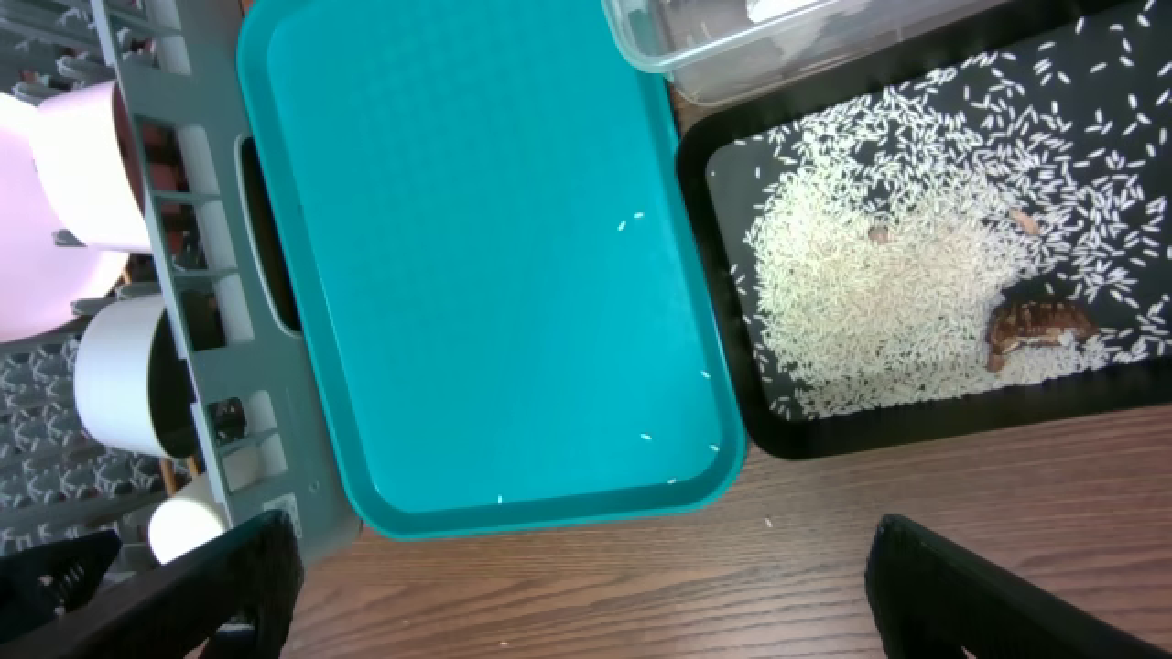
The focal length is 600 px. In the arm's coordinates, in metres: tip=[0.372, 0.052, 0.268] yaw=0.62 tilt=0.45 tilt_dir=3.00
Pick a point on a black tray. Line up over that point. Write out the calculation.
Black tray: pixel (1121, 387)
Spot straight below the gripper: (732, 334)
Gap right in the picture ~ 0.180 m
Gap up in the picture ~ -0.016 m
Picture right, in the arm's axes = (cos(yaw), sin(yaw)) = (cos(0.62), sin(0.62)) = (0.814, 0.581)
Picture up, in the arm's axes = (-sin(yaw), cos(yaw)) = (-0.581, 0.814)
Move = gap right * picture right + gap up * picture up = 0.180 * (0.814, 0.581) + (-0.016) * (-0.581, 0.814) = (0.156, 0.092) m
New position = tip + move = (0.372, 0.052) + (0.156, 0.092) = (0.528, 0.144) m
Distance to move = sqrt(0.156**2 + 0.092**2) = 0.181 m
Lined up before moving (within 0.02 m)? 0.181 >= 0.02, so no
